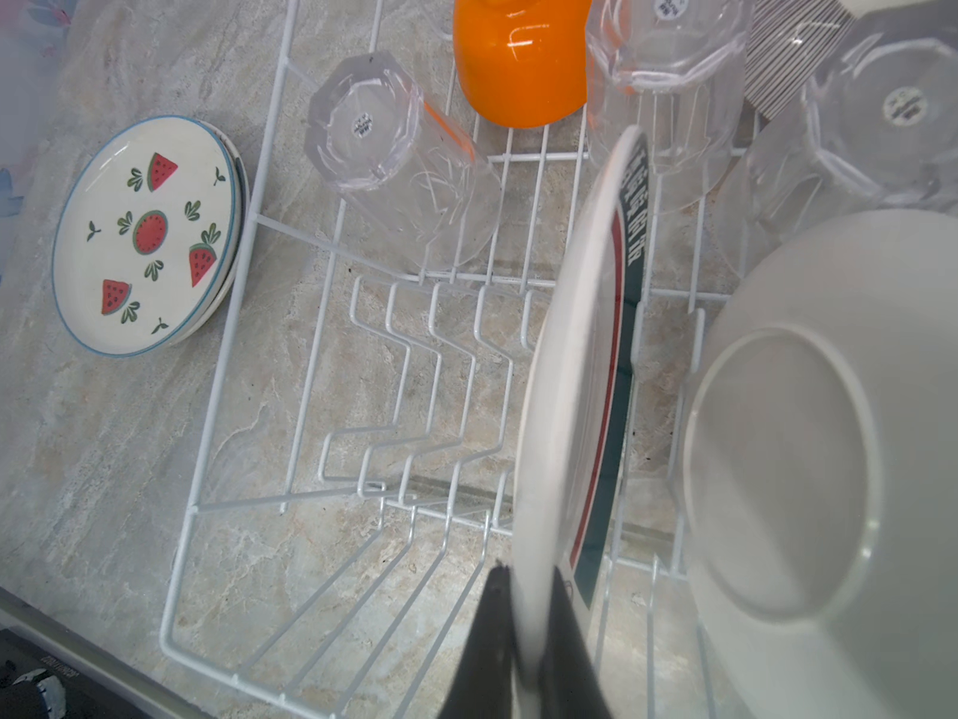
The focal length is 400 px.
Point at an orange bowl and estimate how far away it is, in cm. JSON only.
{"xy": [521, 48], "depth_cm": 23.2}
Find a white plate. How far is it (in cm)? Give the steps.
Position in the image: (133, 228)
Edges: (120, 356), (170, 116)
Span in the image = √((170 − 120)² + (356 − 116)²) = 245 px
Real span ≈ 20.4 cm
Depth = focal length × real span / span in the image = 400 × 20.4 / 245 = 33.3 cm
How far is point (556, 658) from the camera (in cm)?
6.6
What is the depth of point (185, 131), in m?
0.36
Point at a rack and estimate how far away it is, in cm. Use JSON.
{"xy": [349, 642], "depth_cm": 29.0}
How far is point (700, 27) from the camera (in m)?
0.16
